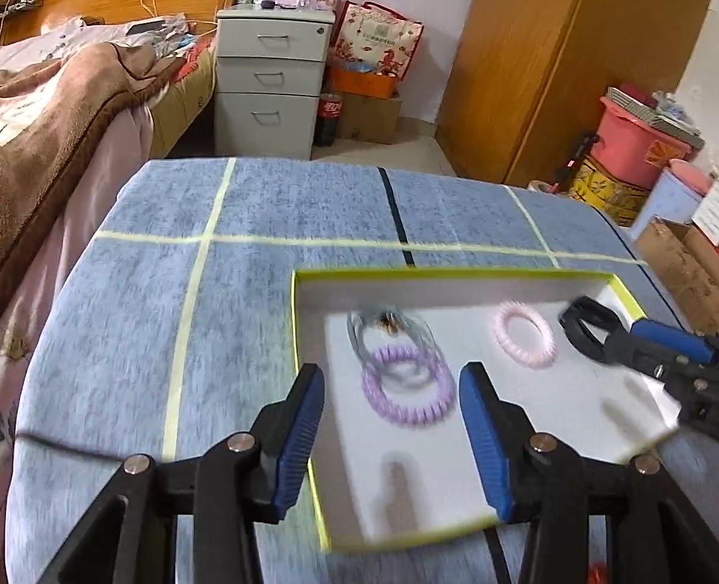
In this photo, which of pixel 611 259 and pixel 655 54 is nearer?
pixel 611 259

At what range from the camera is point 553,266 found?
31.2cm

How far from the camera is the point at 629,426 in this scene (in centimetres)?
19.8

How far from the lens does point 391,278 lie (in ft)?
0.743

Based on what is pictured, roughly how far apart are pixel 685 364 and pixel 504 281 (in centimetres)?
14.7

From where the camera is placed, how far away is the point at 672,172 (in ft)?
2.346

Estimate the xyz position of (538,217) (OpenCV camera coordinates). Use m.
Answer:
(0.198, -0.082, 0.365)

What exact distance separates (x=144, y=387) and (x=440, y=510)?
167 millimetres

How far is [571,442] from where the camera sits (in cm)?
18.8

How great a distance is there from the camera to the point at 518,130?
97.1 cm

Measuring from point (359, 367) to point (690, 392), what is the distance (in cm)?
17.3

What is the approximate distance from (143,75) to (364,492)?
115.5 centimetres

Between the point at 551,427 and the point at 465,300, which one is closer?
the point at 551,427

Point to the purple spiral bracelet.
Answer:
(407,391)

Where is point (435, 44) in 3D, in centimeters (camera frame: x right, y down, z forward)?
(33.3, -115.5, 139.2)

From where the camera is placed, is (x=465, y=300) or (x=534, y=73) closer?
(x=465, y=300)

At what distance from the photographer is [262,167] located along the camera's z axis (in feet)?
1.104

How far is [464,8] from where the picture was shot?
125.3cm
